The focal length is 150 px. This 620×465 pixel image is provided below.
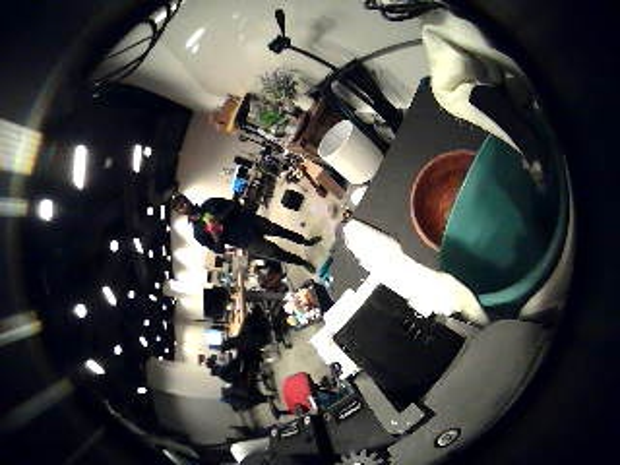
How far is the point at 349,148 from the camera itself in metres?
0.759

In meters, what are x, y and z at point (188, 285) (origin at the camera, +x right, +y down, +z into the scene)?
(-6.028, 2.898, 5.857)

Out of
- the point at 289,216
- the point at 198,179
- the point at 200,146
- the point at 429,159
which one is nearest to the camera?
the point at 429,159

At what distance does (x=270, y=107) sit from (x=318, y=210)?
1.576m

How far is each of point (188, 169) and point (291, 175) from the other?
446.4 cm

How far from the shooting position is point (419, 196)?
0.773 ft

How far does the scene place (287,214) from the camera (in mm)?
3169

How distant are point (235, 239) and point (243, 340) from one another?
2086 millimetres

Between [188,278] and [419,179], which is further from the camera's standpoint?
[188,278]

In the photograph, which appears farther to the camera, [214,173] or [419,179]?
[214,173]

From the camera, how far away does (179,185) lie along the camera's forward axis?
4542mm

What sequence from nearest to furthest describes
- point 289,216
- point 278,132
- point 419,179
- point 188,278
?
point 419,179 < point 278,132 < point 289,216 < point 188,278

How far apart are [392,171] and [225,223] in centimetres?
137.5

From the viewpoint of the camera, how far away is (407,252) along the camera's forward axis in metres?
0.306

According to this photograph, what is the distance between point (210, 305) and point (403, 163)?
8.669 feet

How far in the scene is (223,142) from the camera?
14.724 feet

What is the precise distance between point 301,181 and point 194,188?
4.807m

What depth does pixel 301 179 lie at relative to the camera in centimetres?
304.5

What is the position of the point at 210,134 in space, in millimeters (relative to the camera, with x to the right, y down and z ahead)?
(-3563, -3444, 4143)

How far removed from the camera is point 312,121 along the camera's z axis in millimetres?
897

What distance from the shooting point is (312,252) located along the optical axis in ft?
6.811

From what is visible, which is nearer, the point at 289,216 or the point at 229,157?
the point at 289,216

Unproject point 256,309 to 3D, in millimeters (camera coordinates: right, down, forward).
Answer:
(-1029, 1622, 2652)
